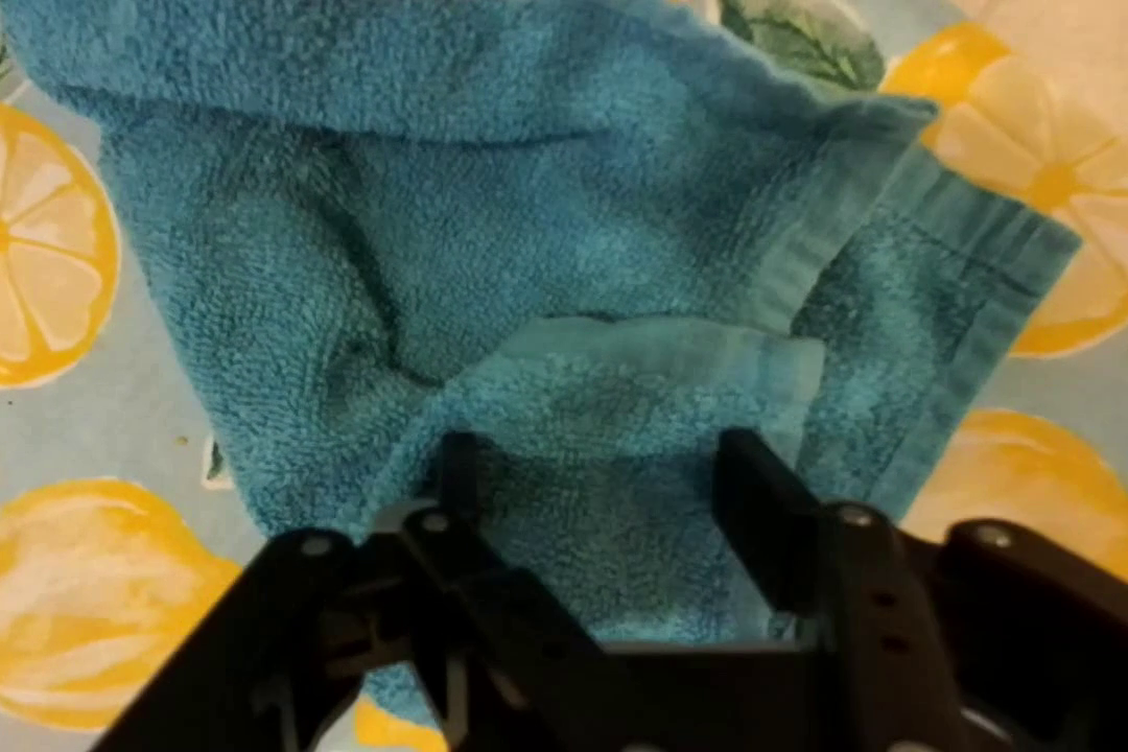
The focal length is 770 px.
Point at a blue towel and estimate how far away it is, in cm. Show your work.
Position in the image: (522, 230)
Edges: (100, 153), (959, 422)
Apparent size = sqrt((959 - 100)^2 + (422 - 153)^2) = 900 px
Actual size: about 20.7 cm
Distance = focal length * actual size / apparent size = 770 * 20.7 / 900 = 17.7 cm
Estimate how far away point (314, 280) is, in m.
0.175
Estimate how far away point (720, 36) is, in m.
0.161
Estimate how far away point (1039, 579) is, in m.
0.106
